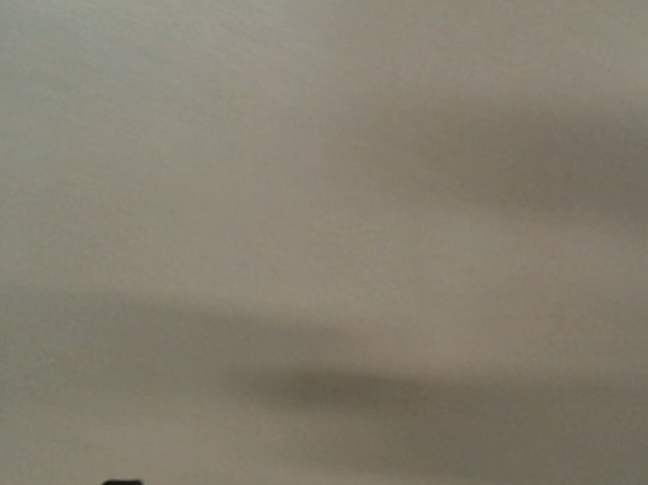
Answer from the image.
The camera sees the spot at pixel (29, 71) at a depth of 8.9 in.
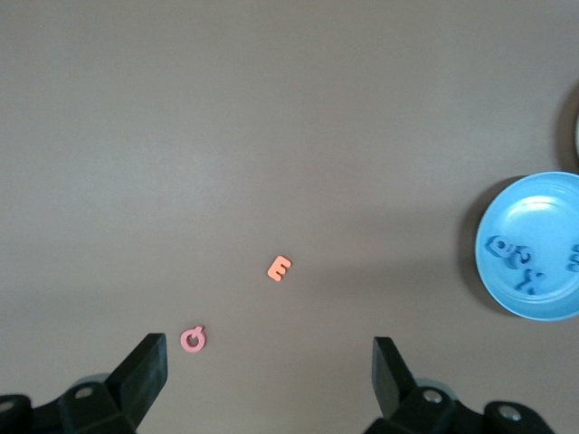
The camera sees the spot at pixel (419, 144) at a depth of 18.5 in.
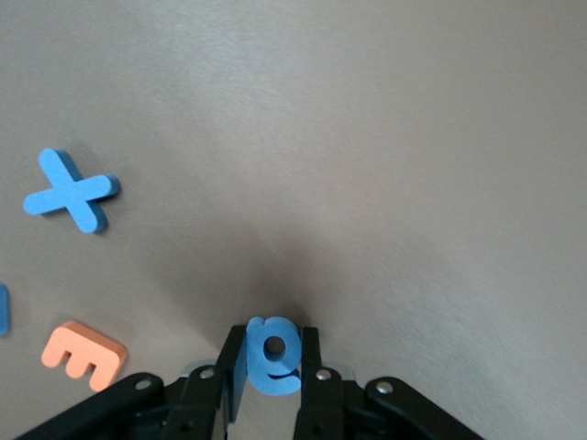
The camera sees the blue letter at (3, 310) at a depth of 6.2 in.
